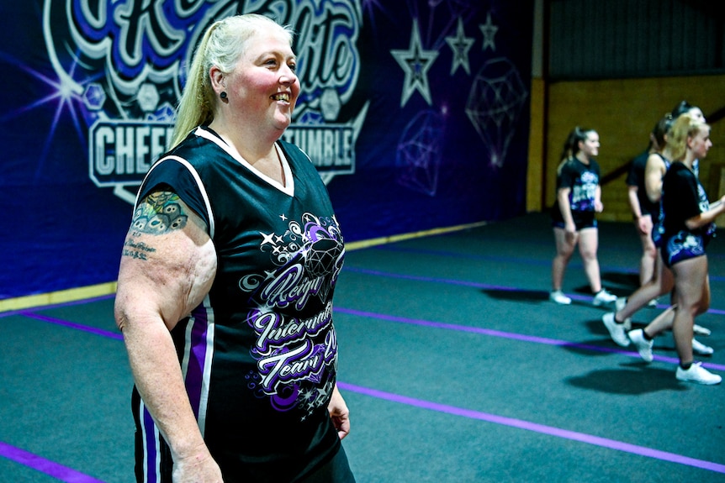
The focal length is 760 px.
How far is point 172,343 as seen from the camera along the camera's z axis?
1.57 m

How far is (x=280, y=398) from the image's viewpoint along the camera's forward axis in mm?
1760

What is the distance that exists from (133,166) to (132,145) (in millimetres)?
211

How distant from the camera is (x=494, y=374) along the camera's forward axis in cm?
497

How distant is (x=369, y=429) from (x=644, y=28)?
1264 centimetres

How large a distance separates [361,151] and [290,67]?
29.3 ft

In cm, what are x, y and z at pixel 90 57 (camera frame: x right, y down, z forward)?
(-256, -173, 714)

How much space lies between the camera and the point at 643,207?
666cm

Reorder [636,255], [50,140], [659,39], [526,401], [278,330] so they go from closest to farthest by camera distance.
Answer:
1. [278,330]
2. [526,401]
3. [50,140]
4. [636,255]
5. [659,39]

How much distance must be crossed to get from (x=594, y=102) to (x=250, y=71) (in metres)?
14.2

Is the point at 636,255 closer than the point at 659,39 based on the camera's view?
Yes

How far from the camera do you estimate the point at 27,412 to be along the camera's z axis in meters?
4.25

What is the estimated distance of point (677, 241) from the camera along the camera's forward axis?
179 inches

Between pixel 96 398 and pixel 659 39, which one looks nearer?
pixel 96 398

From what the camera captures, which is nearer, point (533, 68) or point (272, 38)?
point (272, 38)

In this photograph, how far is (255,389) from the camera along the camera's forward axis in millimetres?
1720

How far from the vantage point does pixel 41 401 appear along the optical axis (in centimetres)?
443

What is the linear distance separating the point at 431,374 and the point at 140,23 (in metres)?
4.78

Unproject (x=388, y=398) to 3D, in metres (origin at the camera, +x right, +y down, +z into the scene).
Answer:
(0.16, 0.93, 4.50)

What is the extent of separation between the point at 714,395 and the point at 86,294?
222 inches

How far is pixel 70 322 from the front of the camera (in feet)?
20.9

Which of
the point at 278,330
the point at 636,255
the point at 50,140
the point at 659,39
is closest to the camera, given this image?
the point at 278,330

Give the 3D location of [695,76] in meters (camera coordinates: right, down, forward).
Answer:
(6.01, -2.97, 13.72)
